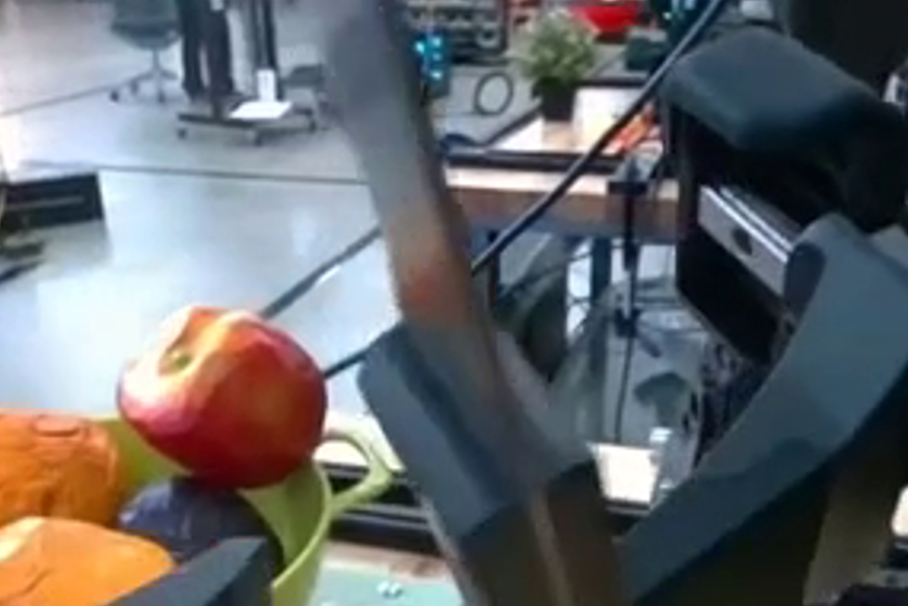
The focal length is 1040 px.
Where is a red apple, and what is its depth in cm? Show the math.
Location: (227, 393)
Edges: (162, 333), (297, 468)
Apparent size = sqrt((297 - 162)**2 + (468 - 333)**2) = 191 px
Physical size ~ 6.4 cm
Depth = focal length * physical size / apparent size = 1040 * 6.4 / 191 = 34.8 cm
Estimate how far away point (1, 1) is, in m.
5.27
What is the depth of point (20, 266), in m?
3.99
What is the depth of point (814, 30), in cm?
43.9
